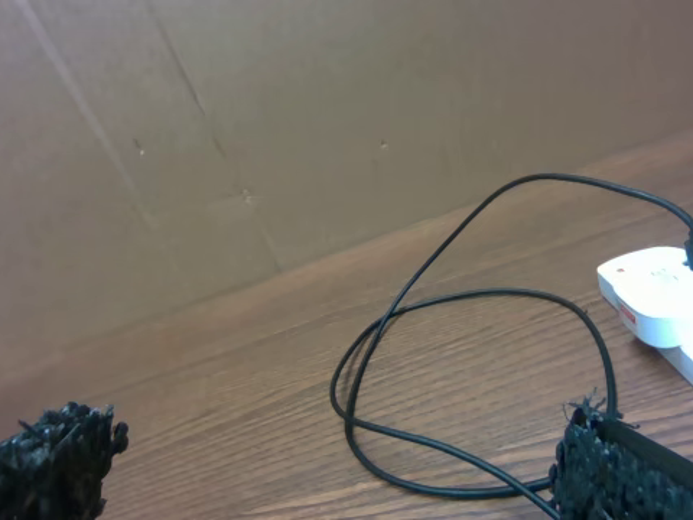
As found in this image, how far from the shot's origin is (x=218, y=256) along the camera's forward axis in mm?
668

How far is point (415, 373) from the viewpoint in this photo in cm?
38.6

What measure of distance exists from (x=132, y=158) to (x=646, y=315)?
590 millimetres

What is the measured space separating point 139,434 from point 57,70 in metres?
0.444

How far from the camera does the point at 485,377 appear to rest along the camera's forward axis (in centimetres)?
34.9

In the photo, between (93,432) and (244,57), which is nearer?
(93,432)

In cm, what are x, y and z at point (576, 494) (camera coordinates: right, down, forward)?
(4.5, 4.5, 9.1)

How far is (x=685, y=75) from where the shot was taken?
533mm

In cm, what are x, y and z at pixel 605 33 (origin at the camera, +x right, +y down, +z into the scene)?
(28.7, -25.0, 51.7)

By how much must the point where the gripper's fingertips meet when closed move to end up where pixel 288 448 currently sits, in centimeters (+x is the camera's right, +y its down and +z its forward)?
(-4.5, 11.6, 27.8)

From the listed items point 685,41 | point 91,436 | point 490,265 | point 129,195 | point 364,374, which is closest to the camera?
point 91,436

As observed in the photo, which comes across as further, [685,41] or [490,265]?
[685,41]

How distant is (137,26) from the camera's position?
0.537 meters

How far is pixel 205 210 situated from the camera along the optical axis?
637 millimetres

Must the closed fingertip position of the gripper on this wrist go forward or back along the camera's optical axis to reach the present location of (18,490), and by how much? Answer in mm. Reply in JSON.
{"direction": "back", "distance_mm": 27}

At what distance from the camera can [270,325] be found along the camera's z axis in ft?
1.847

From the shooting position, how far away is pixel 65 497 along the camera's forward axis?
81 millimetres

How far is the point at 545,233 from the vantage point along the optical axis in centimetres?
48.3

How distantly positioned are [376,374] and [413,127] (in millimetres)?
316

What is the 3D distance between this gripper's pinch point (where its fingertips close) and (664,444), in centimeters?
24.4

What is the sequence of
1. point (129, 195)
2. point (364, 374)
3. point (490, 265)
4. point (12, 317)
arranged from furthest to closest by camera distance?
point (12, 317) → point (129, 195) → point (490, 265) → point (364, 374)

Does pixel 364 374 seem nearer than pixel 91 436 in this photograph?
No

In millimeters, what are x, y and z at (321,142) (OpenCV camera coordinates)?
(-32, -148, 587)

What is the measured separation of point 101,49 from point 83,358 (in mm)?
467

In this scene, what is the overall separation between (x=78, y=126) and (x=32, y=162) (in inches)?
3.60

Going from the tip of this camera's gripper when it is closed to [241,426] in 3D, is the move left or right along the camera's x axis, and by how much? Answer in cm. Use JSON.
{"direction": "left", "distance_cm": 9.3}

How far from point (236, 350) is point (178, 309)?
0.689ft
